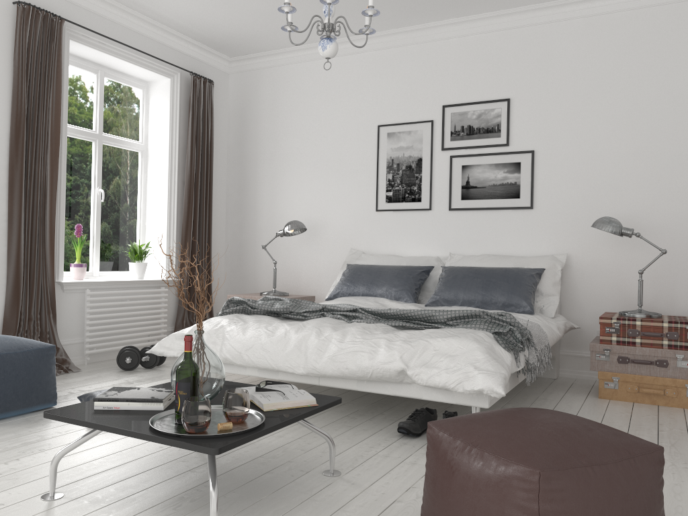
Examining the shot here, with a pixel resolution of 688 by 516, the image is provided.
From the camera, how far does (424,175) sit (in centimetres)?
539

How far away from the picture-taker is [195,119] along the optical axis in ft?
19.2

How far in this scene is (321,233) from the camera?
5.89m

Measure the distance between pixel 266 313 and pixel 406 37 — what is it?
3050mm

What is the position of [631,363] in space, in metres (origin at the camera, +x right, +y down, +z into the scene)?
(1.90, 0.70, 3.94)

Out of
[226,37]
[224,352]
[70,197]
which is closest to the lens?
[224,352]

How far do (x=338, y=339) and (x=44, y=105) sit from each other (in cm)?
300

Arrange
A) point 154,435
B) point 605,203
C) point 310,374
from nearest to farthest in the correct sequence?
point 154,435 → point 310,374 → point 605,203

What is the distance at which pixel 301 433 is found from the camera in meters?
3.06

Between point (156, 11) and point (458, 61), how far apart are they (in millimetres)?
2674

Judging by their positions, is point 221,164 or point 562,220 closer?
point 562,220

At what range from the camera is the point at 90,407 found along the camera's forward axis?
225 cm

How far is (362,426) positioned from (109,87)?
13.4 feet

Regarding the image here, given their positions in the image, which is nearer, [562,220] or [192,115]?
[562,220]

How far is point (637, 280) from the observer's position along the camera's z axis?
4573 millimetres

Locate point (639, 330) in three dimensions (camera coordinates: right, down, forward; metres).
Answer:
(1.95, 0.48, 3.93)

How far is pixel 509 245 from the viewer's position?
16.5ft

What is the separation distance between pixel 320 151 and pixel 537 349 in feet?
10.8

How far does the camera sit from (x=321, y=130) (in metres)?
5.91

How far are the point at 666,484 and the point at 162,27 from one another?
5.25 meters

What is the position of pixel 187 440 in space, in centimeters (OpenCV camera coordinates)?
(-49, 57, 187)

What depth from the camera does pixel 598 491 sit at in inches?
61.7

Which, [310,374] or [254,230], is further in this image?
[254,230]
